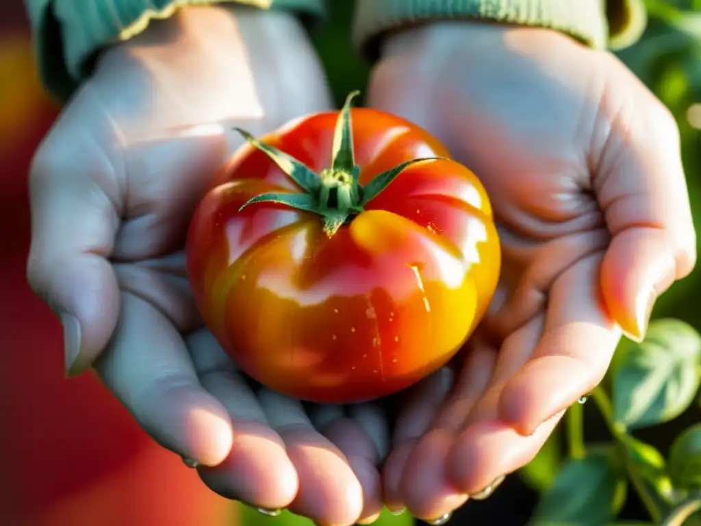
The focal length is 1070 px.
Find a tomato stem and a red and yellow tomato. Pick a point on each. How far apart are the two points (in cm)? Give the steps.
Tomato stem: pixel (332, 180), depth: about 30.9 cm
Red and yellow tomato: pixel (349, 268), depth: about 29.9 cm
Difference across the image: about 2.6 cm
Depth difference = 30.9 - 29.9 = 1.0 cm
Total distance = sqrt(difference across the image^2 + depth difference^2) = sqrt(2.6^2 + 1.0^2) = 2.8 cm
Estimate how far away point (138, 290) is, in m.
0.34
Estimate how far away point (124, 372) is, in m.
0.32
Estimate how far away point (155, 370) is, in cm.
31.6
